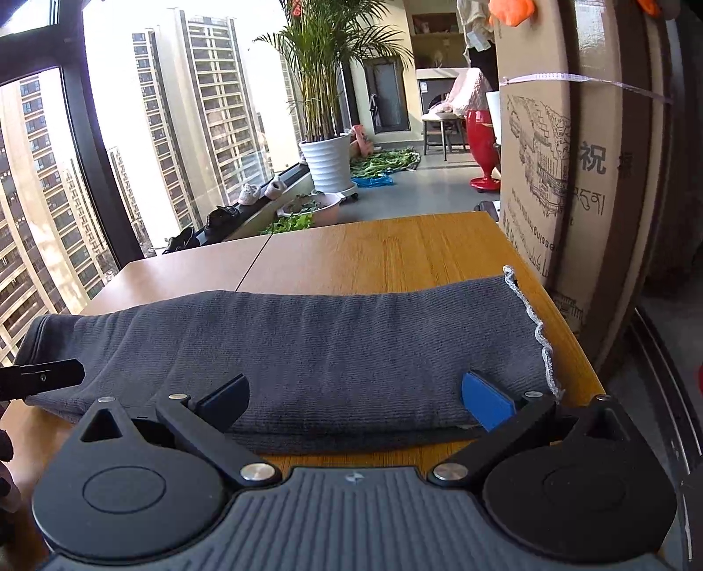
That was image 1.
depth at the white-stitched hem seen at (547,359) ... 5 inches
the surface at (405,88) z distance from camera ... 122 inches
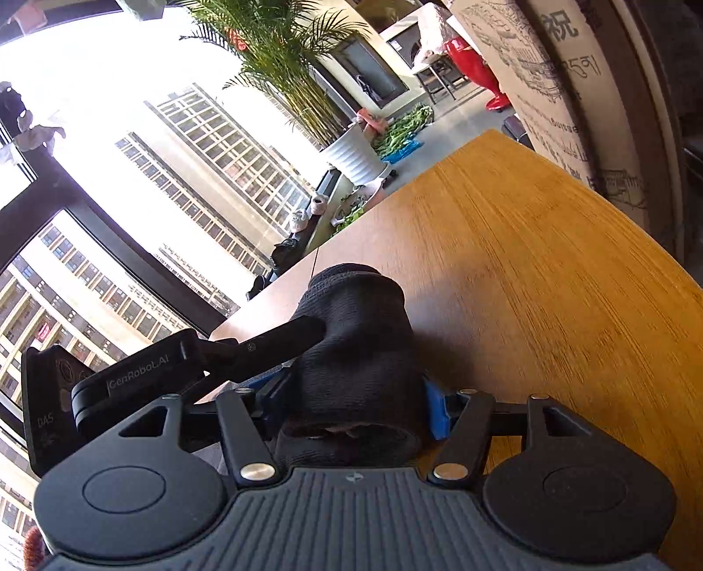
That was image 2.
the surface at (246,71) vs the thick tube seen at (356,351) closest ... the thick tube seen at (356,351)
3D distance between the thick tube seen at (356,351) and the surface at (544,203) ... 6 inches
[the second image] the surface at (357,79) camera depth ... 121 inches
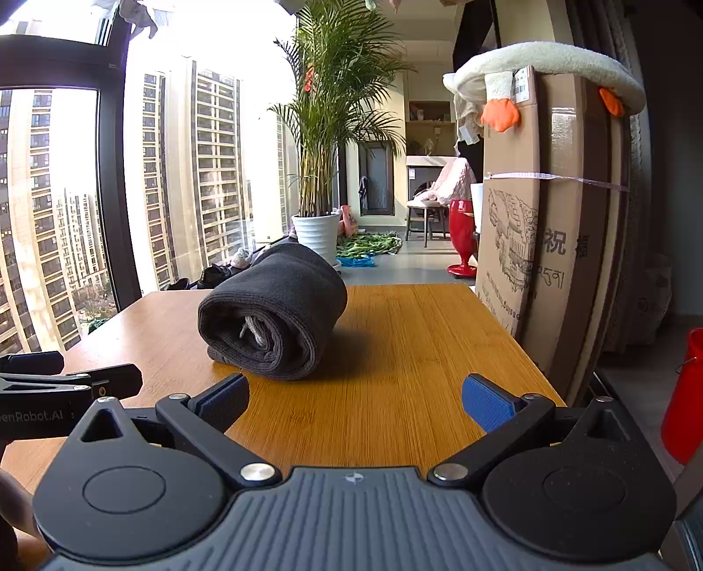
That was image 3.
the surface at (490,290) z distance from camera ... 29 inches
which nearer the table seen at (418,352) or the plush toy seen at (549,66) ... the table
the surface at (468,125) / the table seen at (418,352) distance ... 51 inches
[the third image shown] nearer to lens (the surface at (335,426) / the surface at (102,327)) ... the surface at (335,426)
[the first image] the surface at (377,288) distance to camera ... 10 inches
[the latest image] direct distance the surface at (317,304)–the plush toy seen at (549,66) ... 21 inches
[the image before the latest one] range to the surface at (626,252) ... 5 inches
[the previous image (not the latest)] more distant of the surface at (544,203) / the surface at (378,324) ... the surface at (544,203)
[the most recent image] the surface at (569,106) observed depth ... 15 inches
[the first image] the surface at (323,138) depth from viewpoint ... 70 inches
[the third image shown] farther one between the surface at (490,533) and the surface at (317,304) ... the surface at (317,304)
